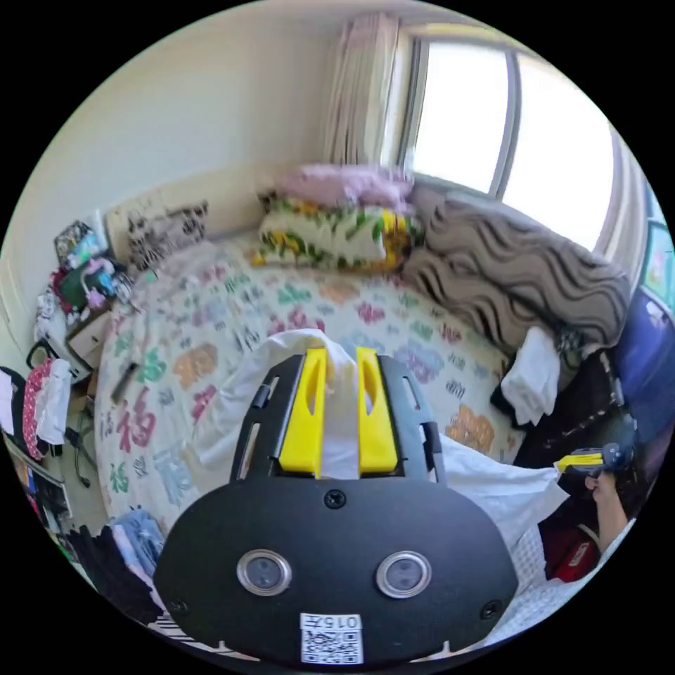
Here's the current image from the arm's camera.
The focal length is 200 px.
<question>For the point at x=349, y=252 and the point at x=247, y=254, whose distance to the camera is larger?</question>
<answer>The point at x=247, y=254</answer>
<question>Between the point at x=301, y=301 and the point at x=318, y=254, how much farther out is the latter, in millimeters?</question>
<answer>165 millimeters</answer>
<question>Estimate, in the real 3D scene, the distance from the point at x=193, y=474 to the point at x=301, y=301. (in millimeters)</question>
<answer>616 millimeters</answer>
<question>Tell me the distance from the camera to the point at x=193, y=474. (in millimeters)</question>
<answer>300 millimeters</answer>
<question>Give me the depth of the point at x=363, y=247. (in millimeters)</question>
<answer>728 millimeters</answer>
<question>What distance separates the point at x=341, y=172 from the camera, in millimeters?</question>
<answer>685 millimeters</answer>
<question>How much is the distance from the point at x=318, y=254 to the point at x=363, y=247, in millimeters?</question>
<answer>237 millimeters</answer>
